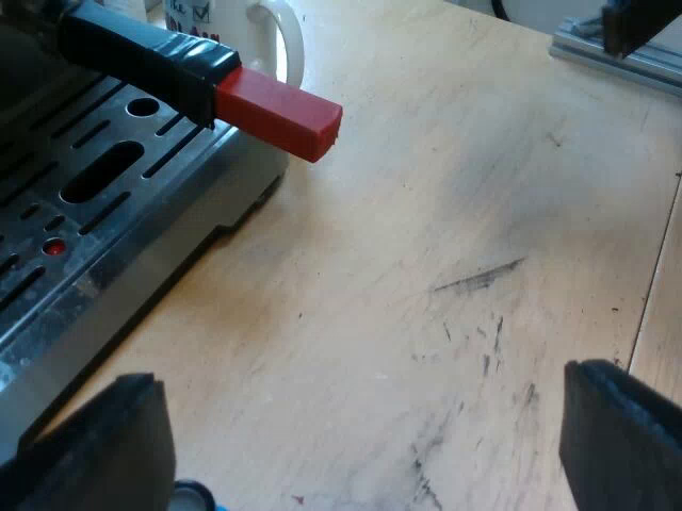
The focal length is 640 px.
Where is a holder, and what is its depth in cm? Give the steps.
Location: (276, 111)
Opposite edges: (177, 110), (212, 40)
Size in pixels = sqrt((212 - 177)^2 + (110 - 40)^2) = 78 px
Actual size ≈ 3.0 cm
Distance = focal length * actual size / size in pixels = 640 * 3.0 / 78 = 24.6 cm
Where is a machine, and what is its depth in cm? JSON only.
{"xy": [96, 224], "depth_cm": 32.6}
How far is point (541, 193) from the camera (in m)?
0.454
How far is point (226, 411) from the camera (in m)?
0.325
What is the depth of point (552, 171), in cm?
47.1
